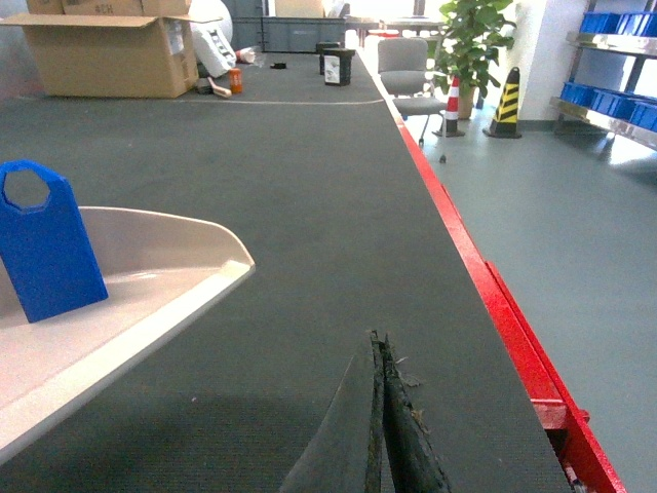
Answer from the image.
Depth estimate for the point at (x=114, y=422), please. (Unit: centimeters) Its depth is about 32.4 cm.
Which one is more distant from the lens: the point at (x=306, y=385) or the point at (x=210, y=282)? the point at (x=306, y=385)
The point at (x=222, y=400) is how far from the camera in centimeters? Roughly 34.3 cm.
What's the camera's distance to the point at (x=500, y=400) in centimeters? About 34.7 cm.
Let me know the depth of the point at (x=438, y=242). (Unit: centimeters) Its depth is about 59.1 cm.
